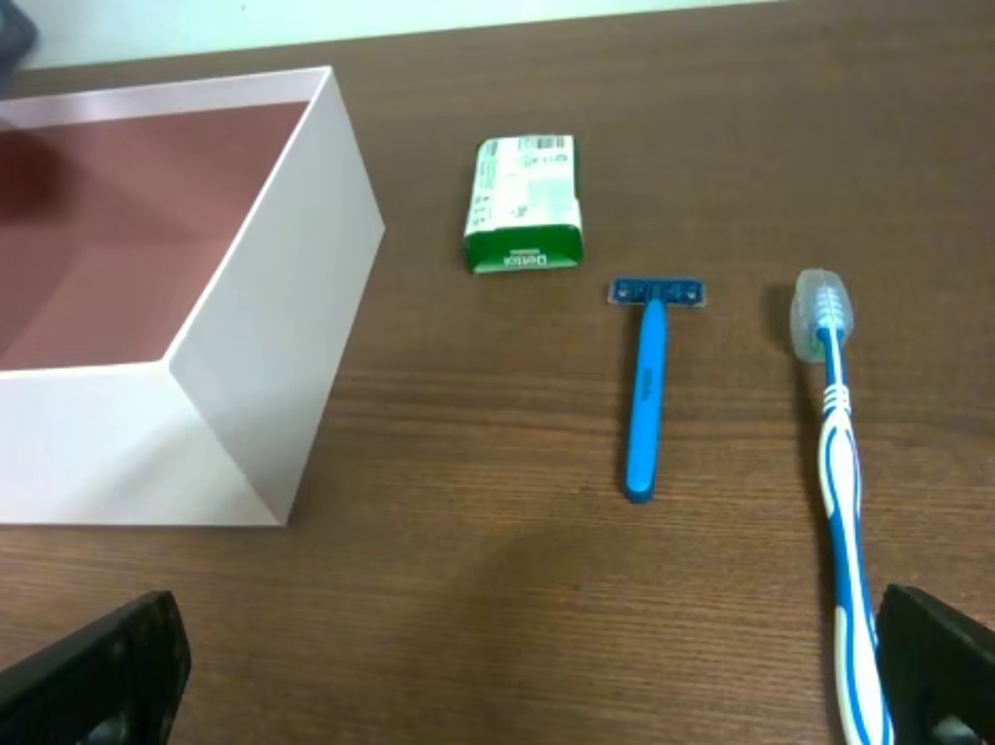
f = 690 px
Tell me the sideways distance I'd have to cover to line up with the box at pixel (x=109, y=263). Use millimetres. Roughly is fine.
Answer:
Left 241 millimeters
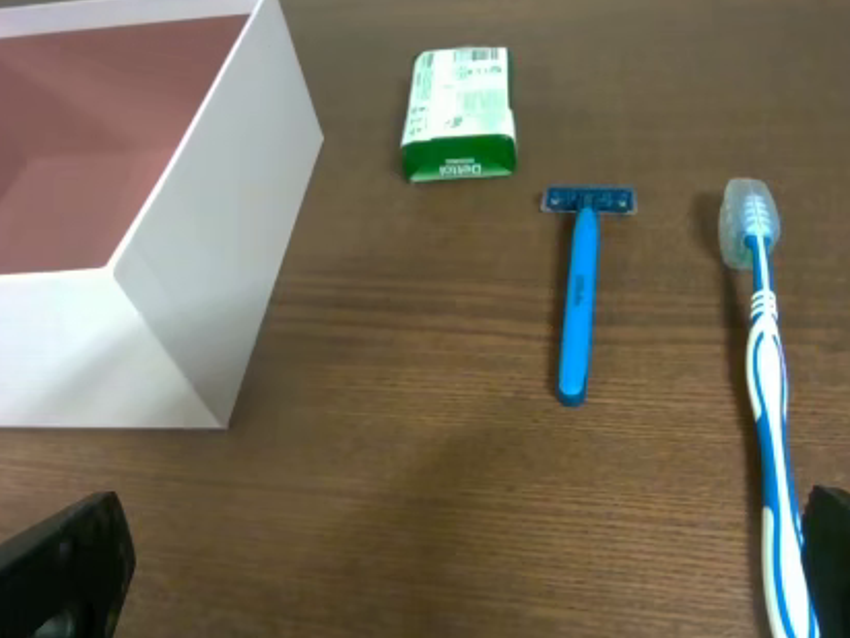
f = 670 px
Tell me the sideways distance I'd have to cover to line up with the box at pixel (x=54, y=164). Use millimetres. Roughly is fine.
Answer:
Left 244 millimeters
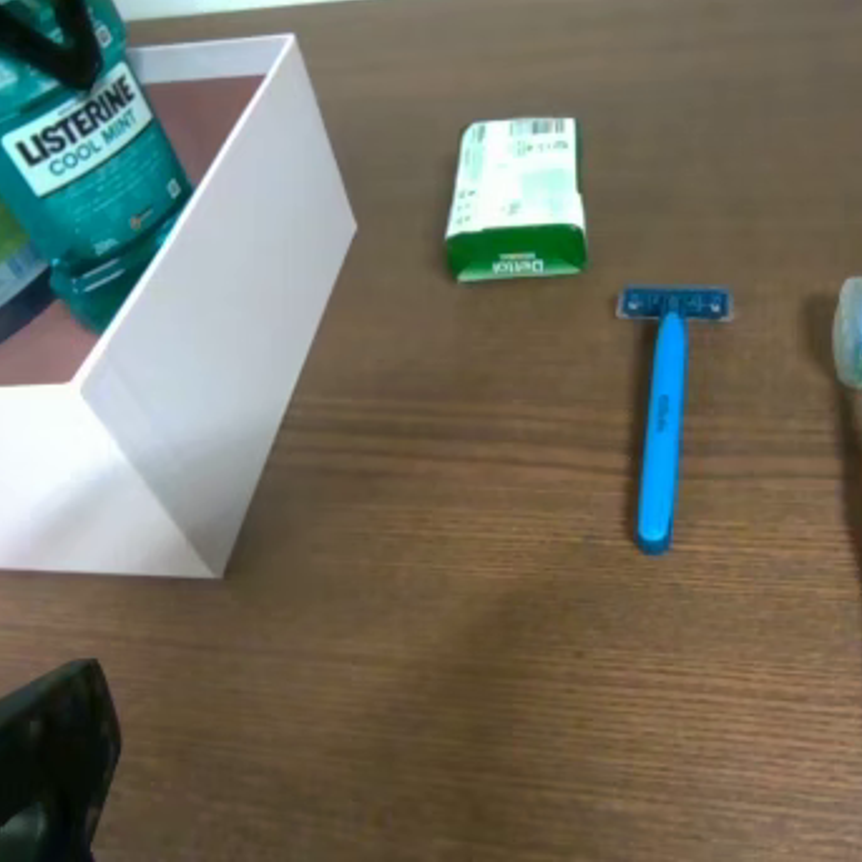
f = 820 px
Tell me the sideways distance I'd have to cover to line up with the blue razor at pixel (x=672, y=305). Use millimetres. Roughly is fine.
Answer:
Right 62 millimeters
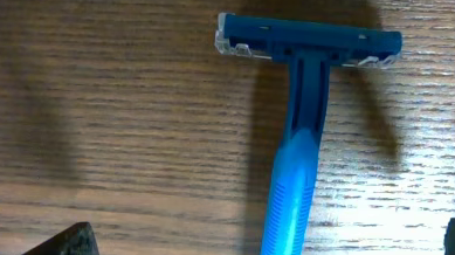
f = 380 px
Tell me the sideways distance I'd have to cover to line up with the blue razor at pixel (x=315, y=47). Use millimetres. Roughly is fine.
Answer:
Right 12 millimeters
